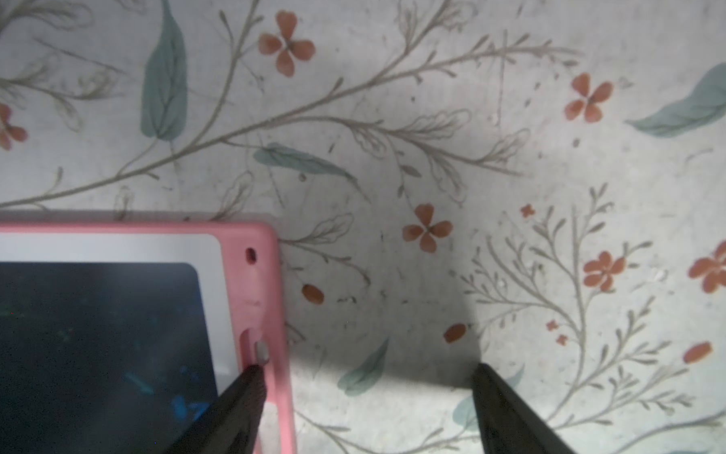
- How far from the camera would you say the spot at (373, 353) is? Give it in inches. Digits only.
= 3.7
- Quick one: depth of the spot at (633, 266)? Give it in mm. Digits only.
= 83
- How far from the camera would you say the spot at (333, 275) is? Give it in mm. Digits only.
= 87
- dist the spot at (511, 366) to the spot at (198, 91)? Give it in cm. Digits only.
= 12.6
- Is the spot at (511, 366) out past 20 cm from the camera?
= No
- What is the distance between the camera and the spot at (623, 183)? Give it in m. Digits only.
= 0.077
